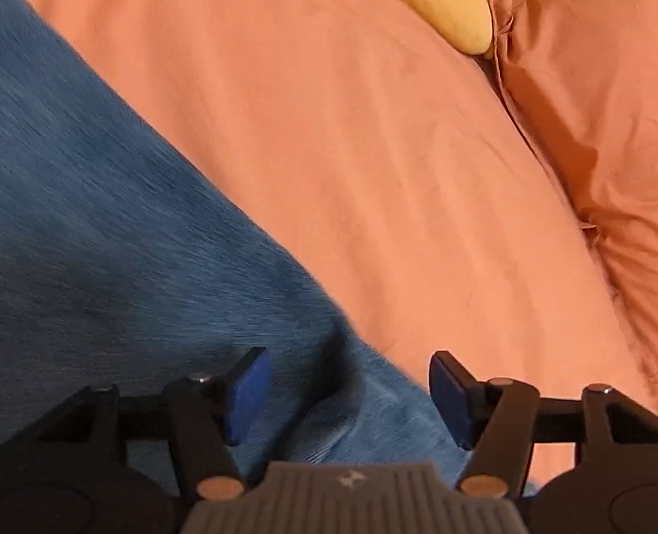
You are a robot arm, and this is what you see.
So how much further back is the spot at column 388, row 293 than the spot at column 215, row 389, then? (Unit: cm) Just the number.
16.6
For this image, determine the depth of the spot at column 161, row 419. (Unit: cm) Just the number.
8.6
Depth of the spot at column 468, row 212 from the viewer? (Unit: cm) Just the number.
34.7
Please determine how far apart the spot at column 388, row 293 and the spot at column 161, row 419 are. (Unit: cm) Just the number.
19.3
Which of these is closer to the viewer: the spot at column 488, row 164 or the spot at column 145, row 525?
spot at column 145, row 525
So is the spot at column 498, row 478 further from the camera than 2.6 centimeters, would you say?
Yes.
